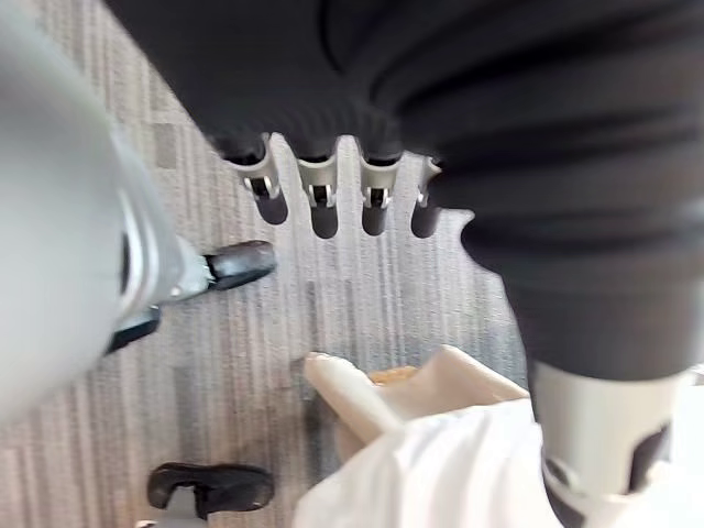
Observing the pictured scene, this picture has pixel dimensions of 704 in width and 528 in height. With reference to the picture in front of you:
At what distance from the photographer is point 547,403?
0.070 m

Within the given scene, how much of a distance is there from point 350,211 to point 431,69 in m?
0.575

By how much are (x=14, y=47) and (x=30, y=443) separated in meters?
0.668

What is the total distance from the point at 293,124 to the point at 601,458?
0.107 metres

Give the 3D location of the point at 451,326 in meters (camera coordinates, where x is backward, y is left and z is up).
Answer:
(-0.660, -0.179, -0.102)

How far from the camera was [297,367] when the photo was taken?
0.600 m

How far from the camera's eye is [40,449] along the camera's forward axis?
520 mm

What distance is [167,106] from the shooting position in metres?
0.549

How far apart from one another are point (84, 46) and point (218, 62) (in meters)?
0.688

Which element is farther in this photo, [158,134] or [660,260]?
[158,134]

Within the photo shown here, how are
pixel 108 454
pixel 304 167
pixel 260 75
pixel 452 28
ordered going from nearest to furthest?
pixel 452 28 → pixel 260 75 → pixel 304 167 → pixel 108 454

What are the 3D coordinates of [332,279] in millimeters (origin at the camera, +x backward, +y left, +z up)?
(-612, 53, -9)

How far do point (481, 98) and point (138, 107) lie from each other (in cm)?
66.6

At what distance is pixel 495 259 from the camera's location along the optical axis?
61 mm

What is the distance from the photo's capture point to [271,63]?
6.5 centimetres

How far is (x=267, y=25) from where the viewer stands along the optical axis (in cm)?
5.6

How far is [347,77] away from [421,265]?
1.954 ft

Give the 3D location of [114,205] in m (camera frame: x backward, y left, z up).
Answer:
(-0.153, 0.114, 0.032)

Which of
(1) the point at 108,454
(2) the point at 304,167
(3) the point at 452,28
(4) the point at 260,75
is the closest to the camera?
(3) the point at 452,28

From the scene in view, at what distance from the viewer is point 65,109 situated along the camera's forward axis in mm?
127

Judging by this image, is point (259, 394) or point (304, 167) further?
point (259, 394)

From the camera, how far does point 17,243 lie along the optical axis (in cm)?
10.7
